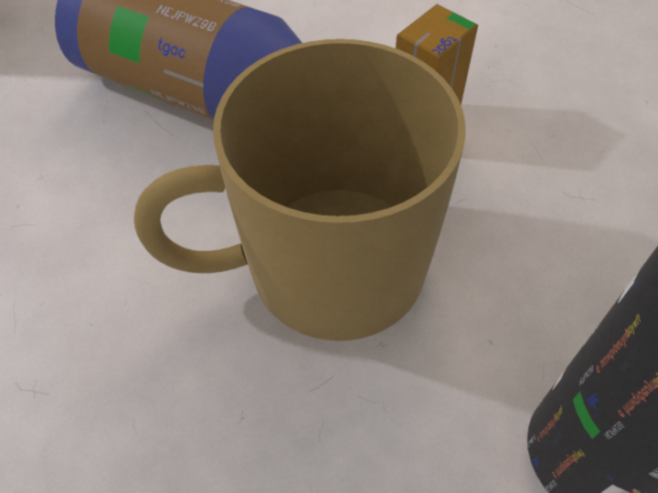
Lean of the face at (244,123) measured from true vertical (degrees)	1
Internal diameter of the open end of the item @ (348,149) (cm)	8.3
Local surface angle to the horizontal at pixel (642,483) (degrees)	90
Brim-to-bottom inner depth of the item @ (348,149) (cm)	8.8
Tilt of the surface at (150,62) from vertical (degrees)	23
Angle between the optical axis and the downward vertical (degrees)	34
